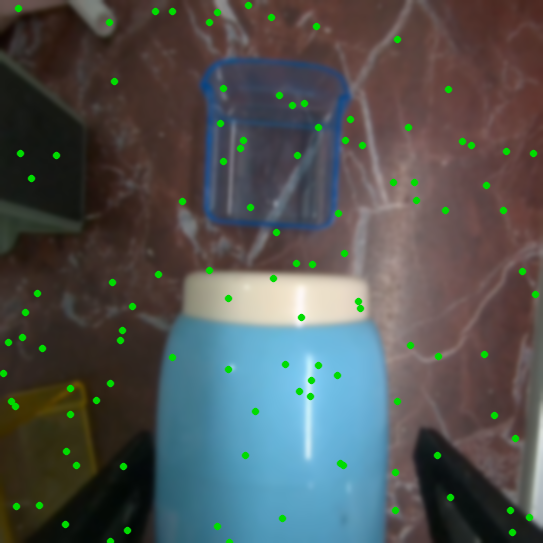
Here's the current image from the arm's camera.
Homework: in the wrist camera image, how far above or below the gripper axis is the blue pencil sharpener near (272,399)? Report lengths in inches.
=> up by 1.7 inches
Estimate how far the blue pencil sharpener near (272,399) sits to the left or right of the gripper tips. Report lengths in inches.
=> left by 0.1 inches
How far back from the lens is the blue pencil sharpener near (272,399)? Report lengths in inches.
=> 2.2 inches
